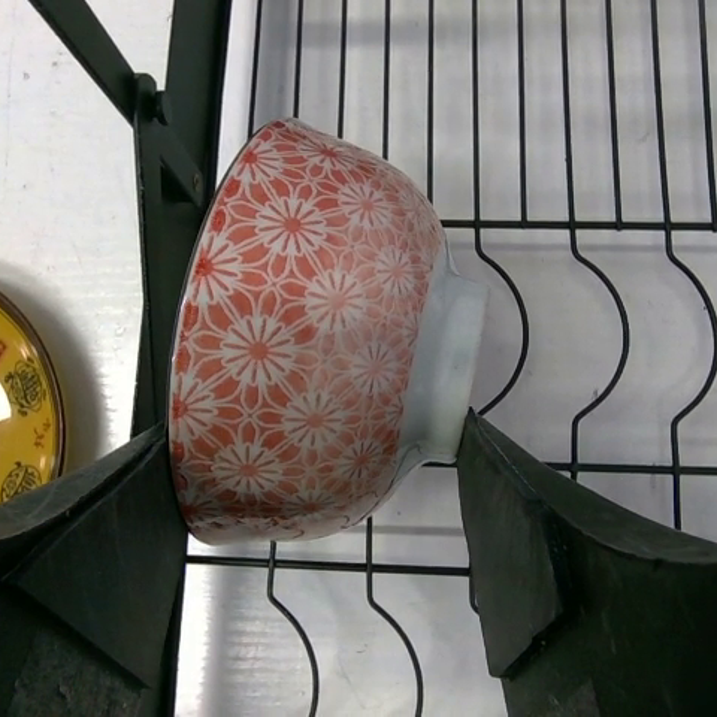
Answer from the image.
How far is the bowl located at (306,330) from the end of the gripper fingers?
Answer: 4.4 cm
